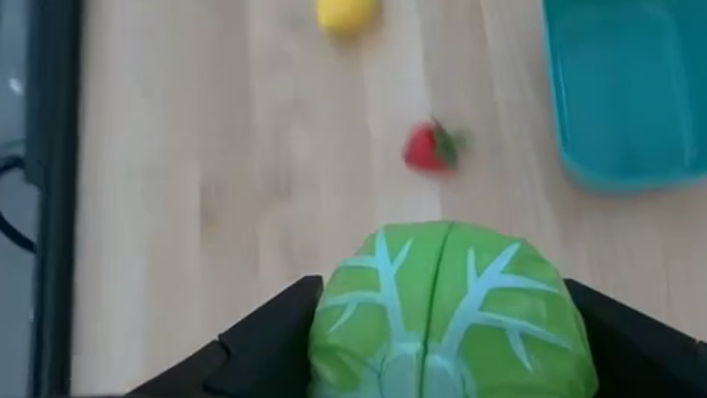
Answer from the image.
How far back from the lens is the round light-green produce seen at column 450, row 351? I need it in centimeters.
7.3
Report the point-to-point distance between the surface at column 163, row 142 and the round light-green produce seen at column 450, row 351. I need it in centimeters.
38.8
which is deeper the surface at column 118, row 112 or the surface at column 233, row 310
surface at column 118, row 112
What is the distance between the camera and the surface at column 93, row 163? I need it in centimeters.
43.1
